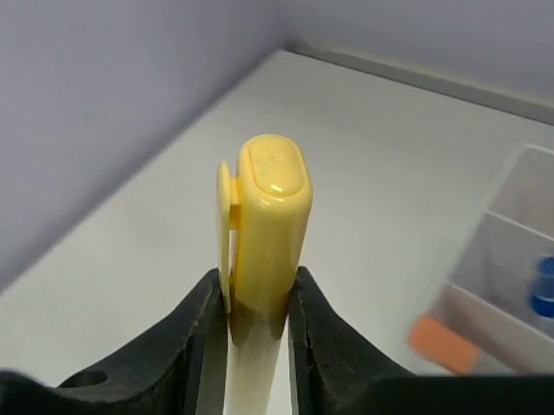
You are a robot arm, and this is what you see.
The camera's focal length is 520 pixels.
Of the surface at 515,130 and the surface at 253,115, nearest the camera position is the surface at 515,130.
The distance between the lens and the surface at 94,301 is fifty-seven centimetres.
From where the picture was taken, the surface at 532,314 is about thirty-one centimetres away.
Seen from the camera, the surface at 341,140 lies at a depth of sixty-one centimetres.
